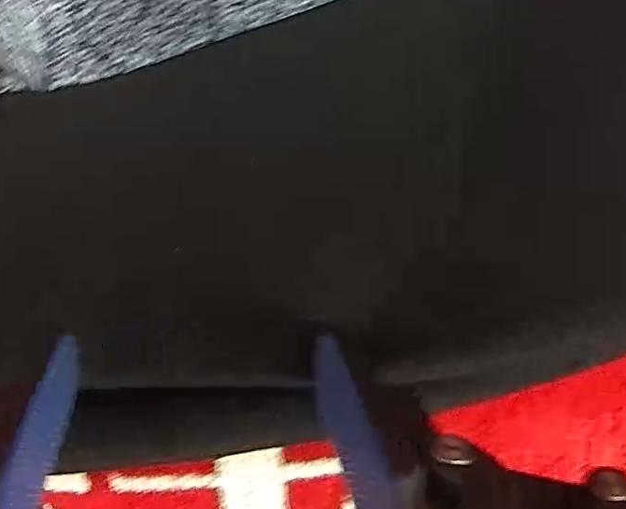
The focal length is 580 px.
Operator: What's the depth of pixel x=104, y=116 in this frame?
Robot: 15.2cm
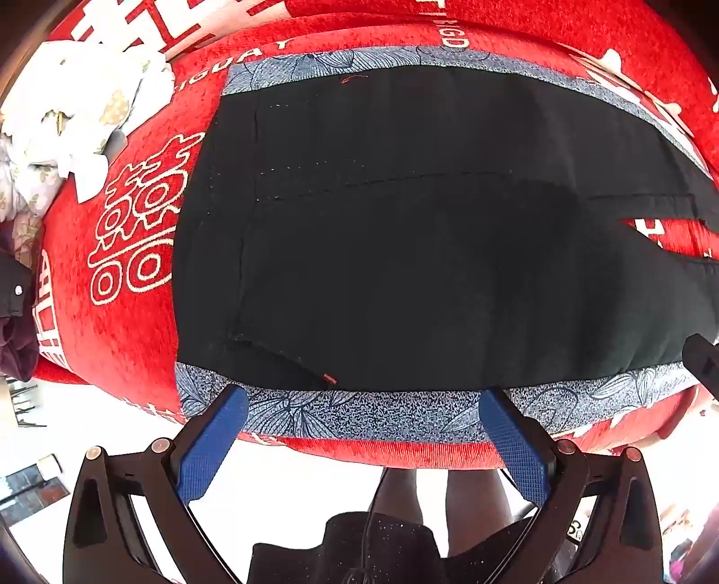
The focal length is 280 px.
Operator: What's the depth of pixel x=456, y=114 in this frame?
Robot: 12.6cm
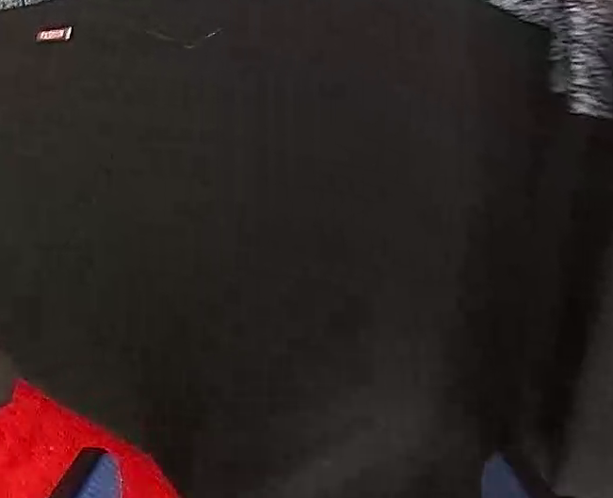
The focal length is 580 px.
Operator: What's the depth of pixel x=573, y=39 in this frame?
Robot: 14.9cm
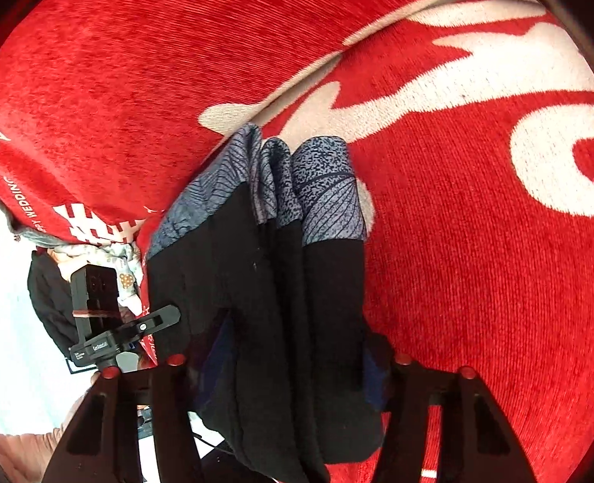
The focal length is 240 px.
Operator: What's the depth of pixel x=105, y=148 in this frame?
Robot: 17.0cm
